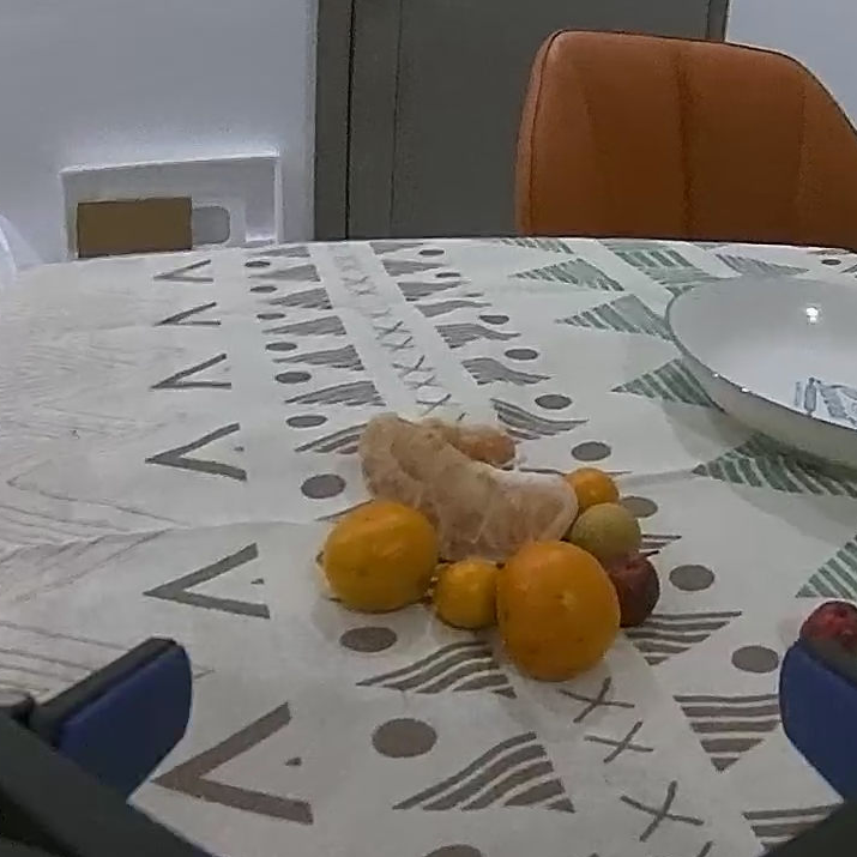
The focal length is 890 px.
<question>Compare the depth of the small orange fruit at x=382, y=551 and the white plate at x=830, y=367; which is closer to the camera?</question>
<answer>small orange fruit</answer>
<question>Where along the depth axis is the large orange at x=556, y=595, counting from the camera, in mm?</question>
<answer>272</answer>
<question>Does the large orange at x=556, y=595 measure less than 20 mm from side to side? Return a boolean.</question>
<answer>False</answer>
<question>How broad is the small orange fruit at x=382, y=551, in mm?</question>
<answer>39</answer>
